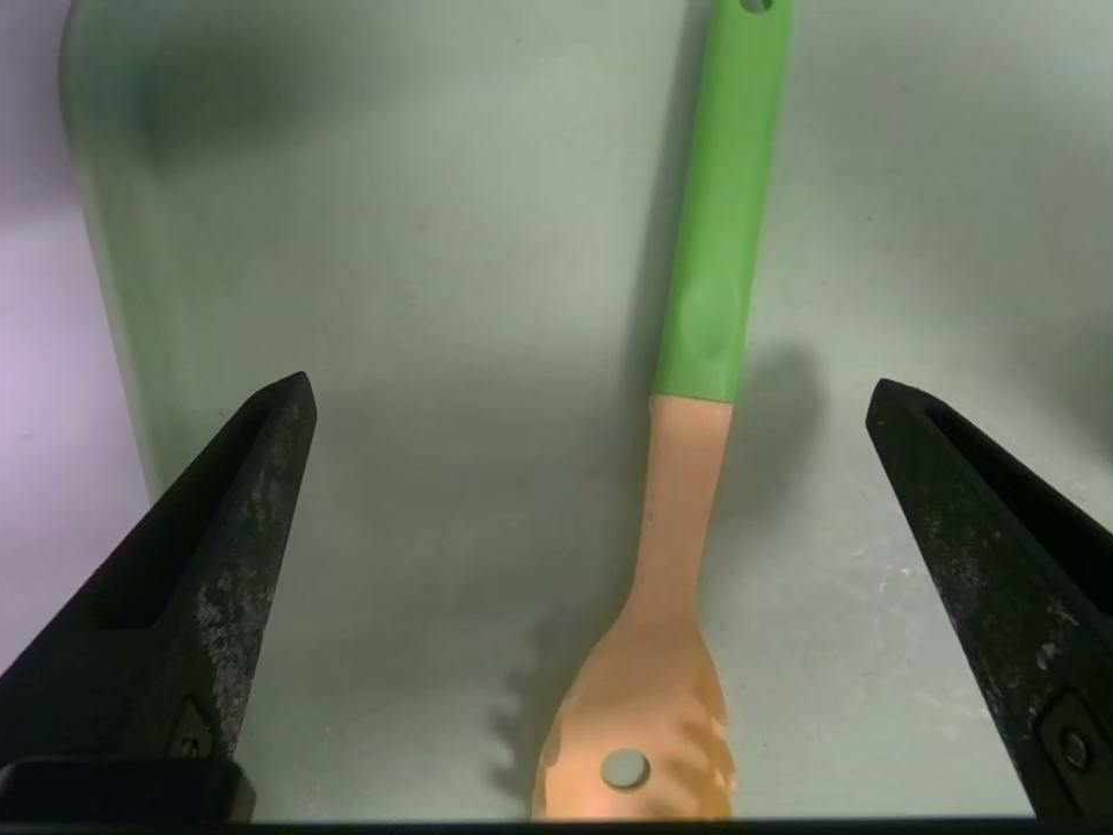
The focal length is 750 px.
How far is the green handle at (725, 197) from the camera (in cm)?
13.1
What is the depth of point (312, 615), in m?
0.152
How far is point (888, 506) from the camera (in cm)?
14.5
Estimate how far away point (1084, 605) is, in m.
0.076
